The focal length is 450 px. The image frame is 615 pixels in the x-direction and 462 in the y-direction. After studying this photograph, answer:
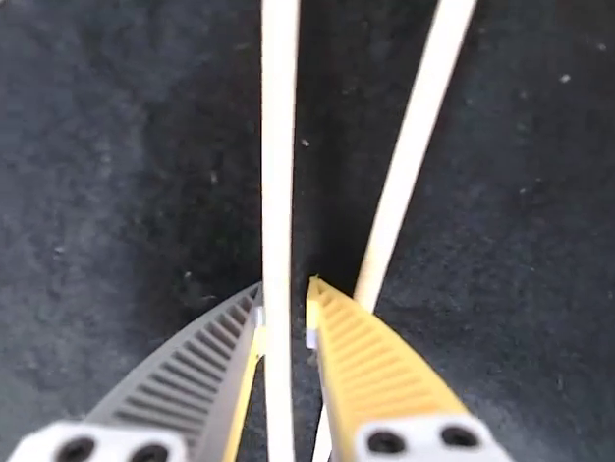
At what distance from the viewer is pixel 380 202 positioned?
126mm

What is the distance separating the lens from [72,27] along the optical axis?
10.6 cm

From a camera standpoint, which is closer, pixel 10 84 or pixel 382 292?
pixel 10 84

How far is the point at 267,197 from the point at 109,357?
0.083 meters

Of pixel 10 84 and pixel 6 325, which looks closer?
pixel 10 84

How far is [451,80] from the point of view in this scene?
0.111 m

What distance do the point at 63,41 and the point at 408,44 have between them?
84 millimetres

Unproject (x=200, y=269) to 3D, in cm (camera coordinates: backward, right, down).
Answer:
(-13.4, -3.2, 1.2)

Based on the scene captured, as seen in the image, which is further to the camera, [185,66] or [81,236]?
[81,236]

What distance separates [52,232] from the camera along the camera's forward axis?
129 millimetres

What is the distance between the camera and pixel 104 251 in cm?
13.2

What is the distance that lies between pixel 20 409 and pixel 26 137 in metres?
0.102

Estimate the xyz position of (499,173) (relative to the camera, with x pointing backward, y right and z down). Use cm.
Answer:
(-12.0, 5.1, -1.5)

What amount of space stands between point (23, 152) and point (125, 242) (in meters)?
0.036

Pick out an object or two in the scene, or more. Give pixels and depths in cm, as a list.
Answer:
- held chopstick [279, 132]: 10.8 cm

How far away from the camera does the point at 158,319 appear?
0.142 m

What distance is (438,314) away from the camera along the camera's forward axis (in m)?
0.140

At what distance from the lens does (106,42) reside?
10.8 cm
